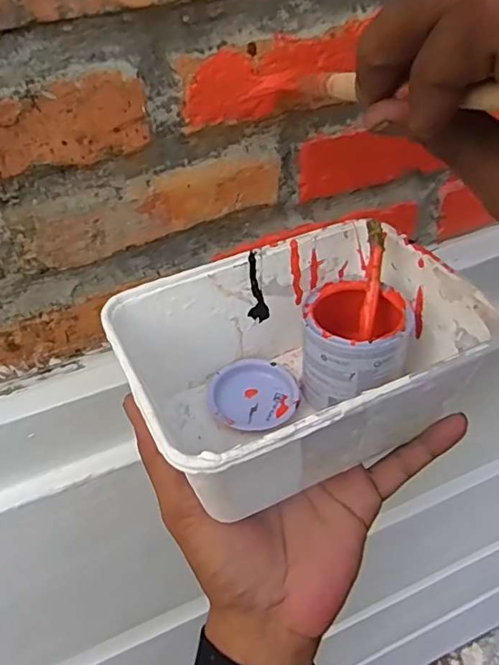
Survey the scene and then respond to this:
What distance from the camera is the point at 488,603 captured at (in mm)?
1456

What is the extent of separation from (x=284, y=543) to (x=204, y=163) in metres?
0.210

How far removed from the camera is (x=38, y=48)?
0.232 meters

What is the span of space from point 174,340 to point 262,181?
108 millimetres

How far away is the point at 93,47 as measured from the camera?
241 millimetres

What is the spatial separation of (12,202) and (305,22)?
0.175m

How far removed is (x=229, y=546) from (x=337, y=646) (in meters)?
1.311

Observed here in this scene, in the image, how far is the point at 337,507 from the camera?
11.60 inches

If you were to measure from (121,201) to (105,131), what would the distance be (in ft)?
0.127

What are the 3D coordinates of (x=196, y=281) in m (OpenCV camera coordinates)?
(-0.030, -0.028, 0.295)

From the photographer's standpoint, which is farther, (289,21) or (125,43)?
(289,21)

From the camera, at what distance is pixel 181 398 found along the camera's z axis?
321 millimetres

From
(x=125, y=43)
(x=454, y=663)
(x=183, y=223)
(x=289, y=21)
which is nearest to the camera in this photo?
(x=125, y=43)

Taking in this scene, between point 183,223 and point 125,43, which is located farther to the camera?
point 183,223

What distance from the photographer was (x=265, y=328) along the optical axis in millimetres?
333

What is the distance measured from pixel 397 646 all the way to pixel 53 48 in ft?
5.060

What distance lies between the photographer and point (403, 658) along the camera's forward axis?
4.513ft

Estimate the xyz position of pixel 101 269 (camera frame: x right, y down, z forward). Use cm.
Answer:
(-8.8, -3.7, 31.4)

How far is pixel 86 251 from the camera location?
296mm

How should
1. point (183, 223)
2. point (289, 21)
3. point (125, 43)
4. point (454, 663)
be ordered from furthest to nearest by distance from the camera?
point (454, 663) → point (183, 223) → point (289, 21) → point (125, 43)

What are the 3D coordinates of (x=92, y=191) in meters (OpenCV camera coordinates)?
(-0.083, -0.075, 0.280)

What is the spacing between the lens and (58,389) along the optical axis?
0.338 m
